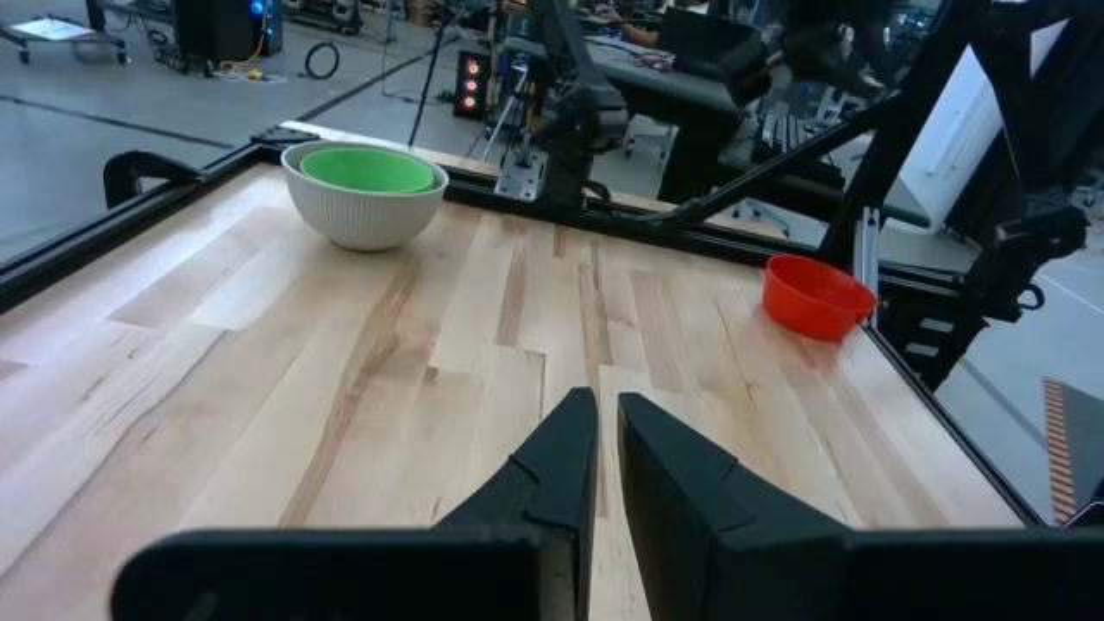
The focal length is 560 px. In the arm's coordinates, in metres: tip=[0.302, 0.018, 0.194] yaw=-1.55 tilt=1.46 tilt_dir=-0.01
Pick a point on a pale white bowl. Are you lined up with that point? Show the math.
Pale white bowl: at (370, 221)
Going straight down, the gripper lands: below the image
Error right in the image ≈ -0.153 m
Error up in the image ≈ 0.382 m
Image right, in the arm's axes = (cos(yaw), sin(yaw)) = (cos(-1.55), sin(-1.55)) = (0.021, -1.000)
Image up, in the arm's axes = (-sin(yaw), cos(yaw)) = (1.000, 0.021)
Move = error right × image right + error up × image up = -0.153 × (0.021, -1.000) + 0.382 × (1.000, 0.021) = (0.379, 0.161) m
Goal = tip + move = (0.302, 0.018) + (0.379, 0.161) = (0.681, 0.179) m
Distance to move = √(0.379² + 0.161²) = 0.412 m
Lined up (within 0.02 m)? 0.412 ≥ 0.02, so no
